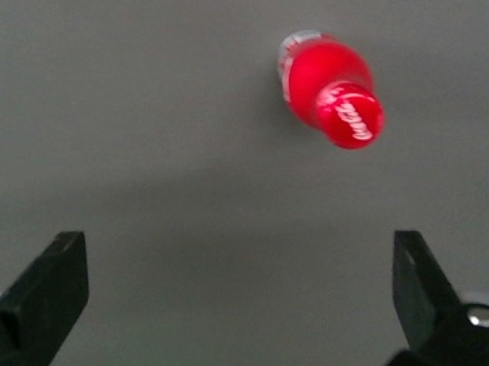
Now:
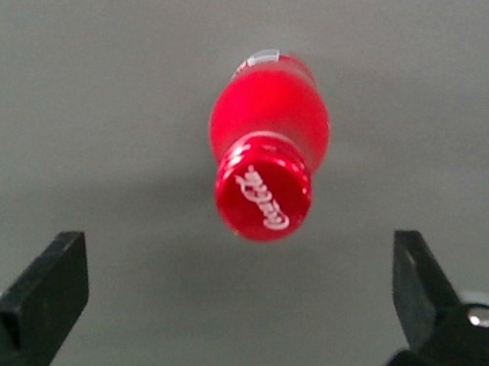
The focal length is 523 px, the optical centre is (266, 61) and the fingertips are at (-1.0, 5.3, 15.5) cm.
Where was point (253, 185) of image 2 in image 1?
[348, 111]
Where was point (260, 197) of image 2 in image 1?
[352, 119]
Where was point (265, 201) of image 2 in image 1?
[355, 122]
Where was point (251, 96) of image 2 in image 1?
[320, 59]
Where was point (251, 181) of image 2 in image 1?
[347, 109]
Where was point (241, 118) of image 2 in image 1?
[317, 75]
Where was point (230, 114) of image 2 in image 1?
[305, 73]
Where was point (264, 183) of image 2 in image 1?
[355, 110]
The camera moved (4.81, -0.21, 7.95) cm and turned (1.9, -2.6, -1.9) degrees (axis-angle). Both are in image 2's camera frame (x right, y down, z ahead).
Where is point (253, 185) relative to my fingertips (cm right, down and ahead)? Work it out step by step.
In image 1: (348, 111)
Lens distortion: small
With the camera's turn undone = (348, 111) rotated by (-1.9, 2.6, 1.9) degrees = (371, 132)
Parallax in x = 371 − 253 = 118 px
Pixels from centre = 371 − 266 = 105 px
Depth = (focal length × move right − pixels from centre × move ahead) / parallax = (523 × 4.81 − 105 × 7.95) / 118 = (2515.63 − 834.75) / 118 = 1680.88 / 118 = 14.2 cm
Right of the camera = (x − centre x) × depth / focal length = (253 − 266) × 14.2 / 523 = -0.4 cm
Down from the camera = (y − centre y) × depth / focal length = (185 − 61) × 14.2 / 523 = 3.4 cm
From the fingertips = (right, down, depth) − fingertips = (-0.4, 3.4, 14.2) − (-1.0, 5.3, 15.5) = (0.6, -1.9, -1.3) cm
Would the fingertips close on that exact spot? no
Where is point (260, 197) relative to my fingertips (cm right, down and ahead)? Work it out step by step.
In image 1: (352, 119)
Lens distortion: small
With the camera's turn undone = (352, 119) rotated by (-1.9, 2.6, 1.9) degrees = (375, 140)
Parallax in x = 375 − 260 = 115 px
Pixels from centre = 375 − 266 = 109 px
Depth = (focal length × move right − pixels from centre × move ahead) / parallax = (523 × 4.81 − 109 × 7.95) / 115 = (2515.63 − 866.55) / 115 = 1649.08 / 115 = 14.3 cm
Right of the camera = (x − centre x) × depth / focal length = (260 − 266) × 14.3 / 523 = -0.2 cm
Down from the camera = (y − centre y) × depth / focal length = (197 − 61) × 14.3 / 523 = 3.7 cm
From the fingertips = (right, down, depth) − fingertips = (-0.2, 3.7, 14.3) − (-1.0, 5.3, 15.5) = (0.8, -1.6, -1.2) cm
Would the fingertips close on that exact spot? maybe
